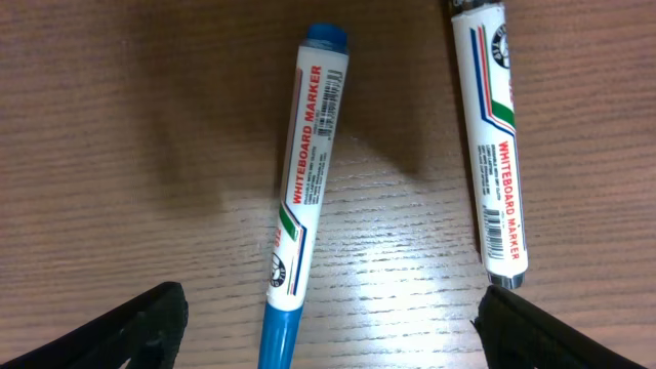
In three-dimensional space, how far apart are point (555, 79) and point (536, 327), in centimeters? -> 9.0
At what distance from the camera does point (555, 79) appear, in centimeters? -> 11.8
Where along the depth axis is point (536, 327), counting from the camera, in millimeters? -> 70
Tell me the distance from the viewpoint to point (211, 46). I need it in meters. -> 0.112
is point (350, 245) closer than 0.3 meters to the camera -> Yes.
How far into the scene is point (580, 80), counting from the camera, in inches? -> 4.6
